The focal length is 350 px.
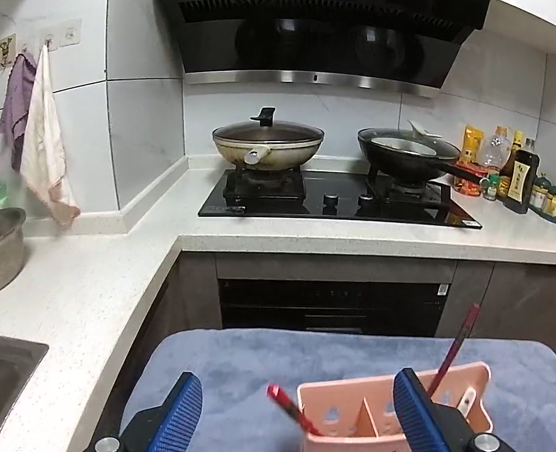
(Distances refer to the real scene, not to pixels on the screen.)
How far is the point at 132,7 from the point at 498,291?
3.968ft

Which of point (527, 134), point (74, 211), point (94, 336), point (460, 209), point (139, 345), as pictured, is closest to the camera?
point (94, 336)

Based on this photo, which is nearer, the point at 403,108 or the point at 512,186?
the point at 512,186

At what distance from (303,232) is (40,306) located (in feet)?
1.85

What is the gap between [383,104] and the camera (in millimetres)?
1194

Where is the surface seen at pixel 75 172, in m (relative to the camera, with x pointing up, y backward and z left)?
(0.140, -0.708, 0.466)

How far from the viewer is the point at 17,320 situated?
0.46 meters

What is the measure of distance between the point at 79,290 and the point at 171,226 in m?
0.29

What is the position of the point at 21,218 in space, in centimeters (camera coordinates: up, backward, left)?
(4.2, -60.5, 55.0)

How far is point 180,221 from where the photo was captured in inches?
32.67

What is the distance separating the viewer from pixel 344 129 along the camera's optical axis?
1.24 m

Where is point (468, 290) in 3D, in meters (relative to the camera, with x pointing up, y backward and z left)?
(-0.157, -0.823, -0.508)

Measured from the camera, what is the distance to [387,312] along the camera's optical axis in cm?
85.5

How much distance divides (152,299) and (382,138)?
837 mm

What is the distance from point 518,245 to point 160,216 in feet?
3.08

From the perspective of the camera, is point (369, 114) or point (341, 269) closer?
point (341, 269)

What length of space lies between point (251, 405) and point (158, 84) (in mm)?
901

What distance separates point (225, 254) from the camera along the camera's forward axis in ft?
2.59

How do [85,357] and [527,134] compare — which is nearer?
[85,357]

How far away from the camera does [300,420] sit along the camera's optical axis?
0.663ft

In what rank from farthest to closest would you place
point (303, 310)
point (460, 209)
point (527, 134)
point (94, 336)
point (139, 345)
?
1. point (527, 134)
2. point (460, 209)
3. point (303, 310)
4. point (139, 345)
5. point (94, 336)

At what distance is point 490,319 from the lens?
860 millimetres

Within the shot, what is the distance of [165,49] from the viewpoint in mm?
955
